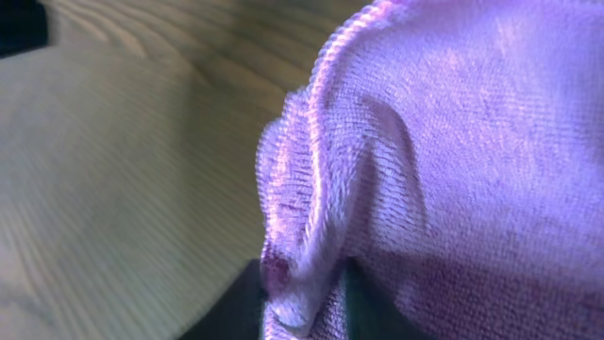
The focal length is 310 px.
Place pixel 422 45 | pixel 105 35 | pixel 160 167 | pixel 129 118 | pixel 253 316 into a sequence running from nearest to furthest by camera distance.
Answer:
1. pixel 253 316
2. pixel 422 45
3. pixel 160 167
4. pixel 129 118
5. pixel 105 35

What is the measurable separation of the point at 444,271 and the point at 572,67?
9.1 centimetres

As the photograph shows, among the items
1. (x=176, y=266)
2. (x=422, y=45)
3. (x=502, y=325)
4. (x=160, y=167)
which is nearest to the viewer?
(x=502, y=325)

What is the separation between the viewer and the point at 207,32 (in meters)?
0.213

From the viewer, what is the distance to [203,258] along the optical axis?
0.163 meters

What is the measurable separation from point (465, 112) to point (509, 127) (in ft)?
0.055

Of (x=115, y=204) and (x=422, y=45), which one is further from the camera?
(x=115, y=204)

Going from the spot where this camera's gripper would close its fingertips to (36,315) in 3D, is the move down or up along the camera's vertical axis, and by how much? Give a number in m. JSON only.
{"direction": "down", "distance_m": 0.064}

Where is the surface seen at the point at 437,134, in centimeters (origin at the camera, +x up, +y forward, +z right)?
(1.4, 12.8, 5.8)

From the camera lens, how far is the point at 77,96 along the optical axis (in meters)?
0.258

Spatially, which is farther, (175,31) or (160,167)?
(175,31)

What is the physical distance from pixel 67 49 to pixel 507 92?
1.165 ft

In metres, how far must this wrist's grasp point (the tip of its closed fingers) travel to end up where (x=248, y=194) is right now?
0.076

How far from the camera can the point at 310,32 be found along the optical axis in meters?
0.177

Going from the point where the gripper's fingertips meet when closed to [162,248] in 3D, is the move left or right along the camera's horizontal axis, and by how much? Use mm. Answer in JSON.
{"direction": "left", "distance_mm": 79}

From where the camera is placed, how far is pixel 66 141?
0.807ft

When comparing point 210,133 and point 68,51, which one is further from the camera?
point 68,51

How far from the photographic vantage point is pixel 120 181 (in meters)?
0.206

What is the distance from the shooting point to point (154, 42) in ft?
0.773

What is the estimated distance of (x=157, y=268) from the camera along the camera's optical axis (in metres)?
0.174

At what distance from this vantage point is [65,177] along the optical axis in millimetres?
233

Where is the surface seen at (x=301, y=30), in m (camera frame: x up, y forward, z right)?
(0.081, 0.180, 0.001)

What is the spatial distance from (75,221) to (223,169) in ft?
0.413

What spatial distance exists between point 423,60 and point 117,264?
206 mm

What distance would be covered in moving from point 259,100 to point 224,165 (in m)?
0.043

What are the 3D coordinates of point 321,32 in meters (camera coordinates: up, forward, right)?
(0.077, 0.174, 0.013)

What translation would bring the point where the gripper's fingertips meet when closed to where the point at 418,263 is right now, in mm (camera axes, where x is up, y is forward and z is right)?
(0, 17, 44)
